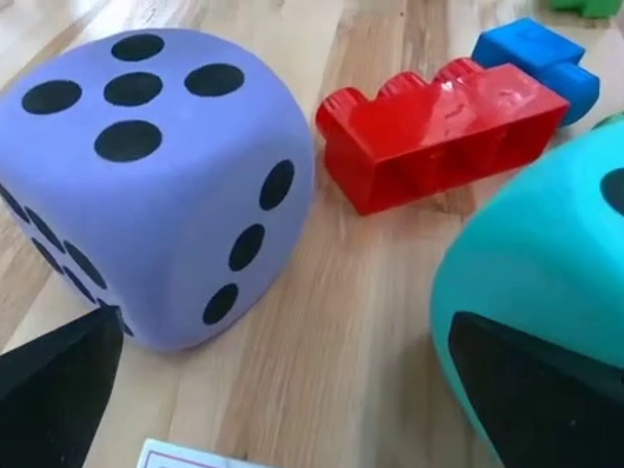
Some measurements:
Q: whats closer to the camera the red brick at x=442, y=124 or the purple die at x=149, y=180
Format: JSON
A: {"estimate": "purple die"}
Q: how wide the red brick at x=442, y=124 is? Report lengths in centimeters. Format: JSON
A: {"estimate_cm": 4.9}
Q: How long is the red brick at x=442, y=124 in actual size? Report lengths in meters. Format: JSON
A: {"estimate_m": 0.103}
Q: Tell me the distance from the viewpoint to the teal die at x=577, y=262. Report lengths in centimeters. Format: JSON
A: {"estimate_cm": 8.9}
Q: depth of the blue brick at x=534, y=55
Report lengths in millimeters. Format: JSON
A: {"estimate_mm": 215}
